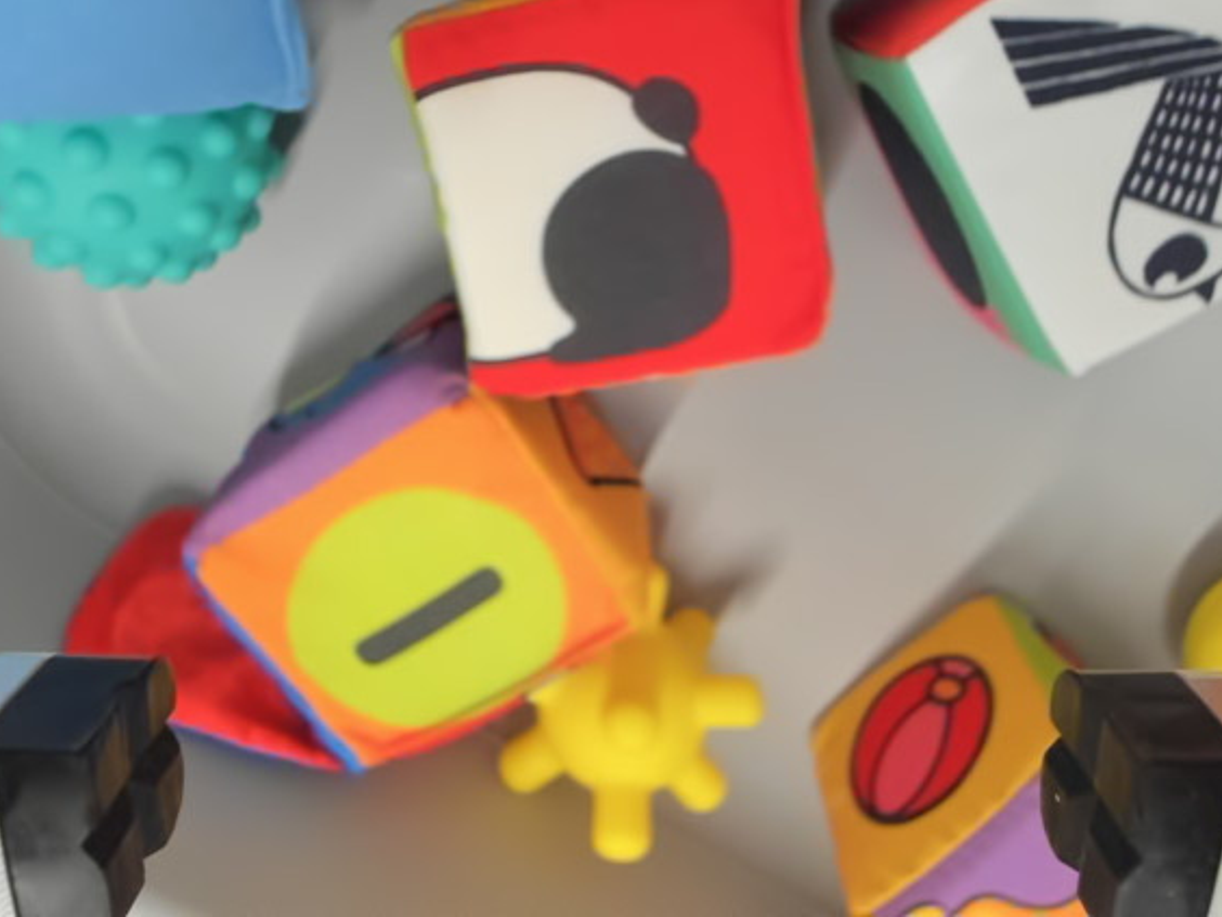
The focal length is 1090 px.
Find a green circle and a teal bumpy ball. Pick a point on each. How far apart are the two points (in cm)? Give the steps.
Green circle: at (430, 597), depth ≈ 25.3 cm
Teal bumpy ball: at (137, 200), depth ≈ 24.0 cm
Gap across the image ≈ 10.8 cm
Depth gap = 25.3 - 24.0 = 1.3 cm
Distance = √(gap across the image² + depth gap²) = √(10.8² + 1.3²) = 10.9 cm
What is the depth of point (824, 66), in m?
0.284
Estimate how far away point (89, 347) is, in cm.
31.0
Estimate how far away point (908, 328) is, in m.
0.307
